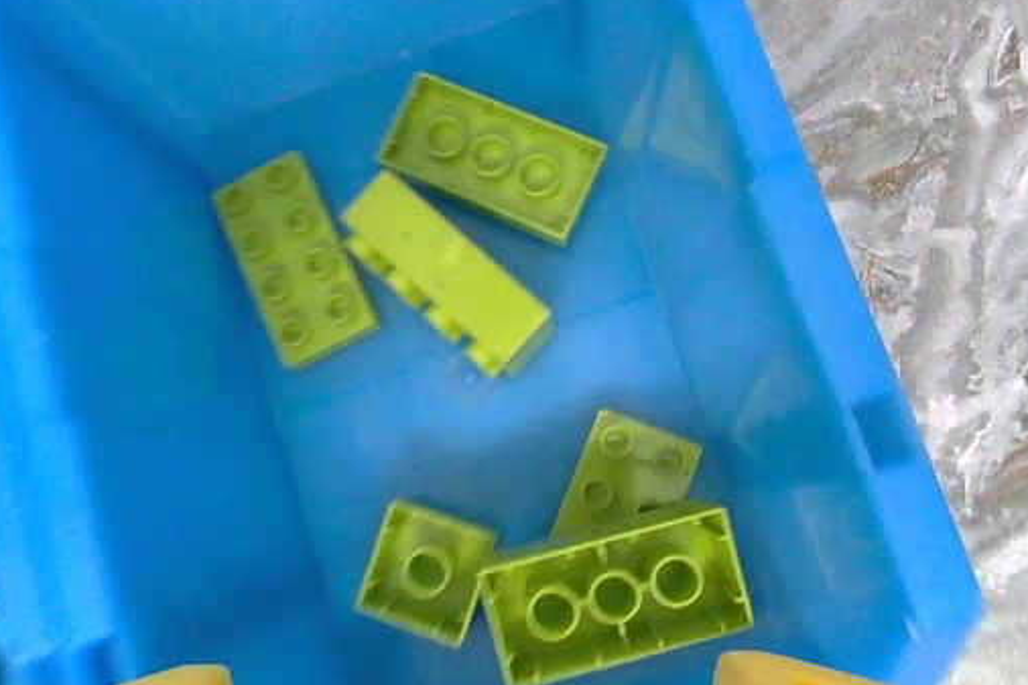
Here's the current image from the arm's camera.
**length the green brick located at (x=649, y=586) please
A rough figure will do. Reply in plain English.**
The object referred to as the green brick located at (x=649, y=586) is roughly 6 cm long.

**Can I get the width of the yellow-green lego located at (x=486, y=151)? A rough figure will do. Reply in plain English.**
The yellow-green lego located at (x=486, y=151) has a width of 3 cm.

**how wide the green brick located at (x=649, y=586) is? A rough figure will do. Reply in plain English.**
The green brick located at (x=649, y=586) has a width of 3 cm.

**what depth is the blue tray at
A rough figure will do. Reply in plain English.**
The distance between the lens and the blue tray is 18 cm.

